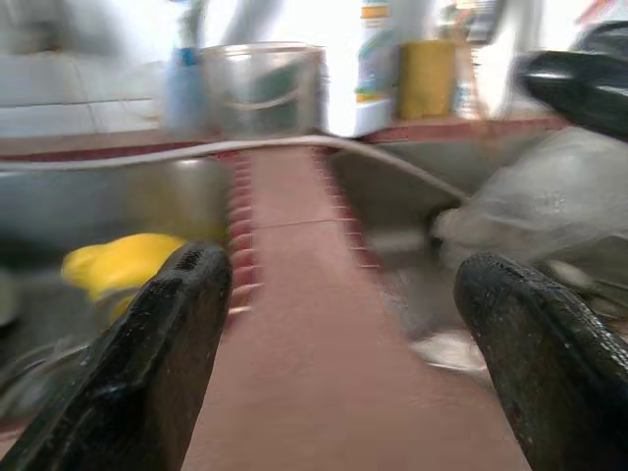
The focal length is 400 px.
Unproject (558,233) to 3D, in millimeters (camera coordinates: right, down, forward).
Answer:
(244, 0, 397)

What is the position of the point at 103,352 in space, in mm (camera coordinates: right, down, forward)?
(-33, 19, 61)

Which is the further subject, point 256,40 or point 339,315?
point 256,40

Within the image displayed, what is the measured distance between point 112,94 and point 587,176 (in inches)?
21.49

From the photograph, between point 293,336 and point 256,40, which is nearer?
point 293,336

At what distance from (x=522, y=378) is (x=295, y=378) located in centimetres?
11.0

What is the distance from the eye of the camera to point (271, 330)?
194 mm

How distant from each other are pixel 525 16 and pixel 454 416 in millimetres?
467

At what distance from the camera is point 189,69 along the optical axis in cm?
41.2

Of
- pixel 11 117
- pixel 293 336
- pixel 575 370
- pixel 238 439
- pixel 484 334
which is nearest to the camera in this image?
pixel 575 370

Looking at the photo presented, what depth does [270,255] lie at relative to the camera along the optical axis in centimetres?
25.2

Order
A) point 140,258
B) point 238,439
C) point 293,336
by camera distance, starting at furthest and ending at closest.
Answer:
point 140,258
point 293,336
point 238,439

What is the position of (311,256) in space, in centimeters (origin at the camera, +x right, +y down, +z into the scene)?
(-0.4, 1.5, 24.9)

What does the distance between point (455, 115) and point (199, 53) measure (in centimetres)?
32.5

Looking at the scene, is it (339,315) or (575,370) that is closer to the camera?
(575,370)

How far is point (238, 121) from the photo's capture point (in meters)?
0.398

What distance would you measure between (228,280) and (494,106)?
0.487 m

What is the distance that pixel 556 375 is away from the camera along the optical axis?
0.066 metres

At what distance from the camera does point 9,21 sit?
0.360 metres

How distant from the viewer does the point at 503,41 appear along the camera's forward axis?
1.482ft

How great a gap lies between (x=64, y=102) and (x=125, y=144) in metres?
0.102

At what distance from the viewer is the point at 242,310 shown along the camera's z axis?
0.682ft

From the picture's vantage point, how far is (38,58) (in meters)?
0.438
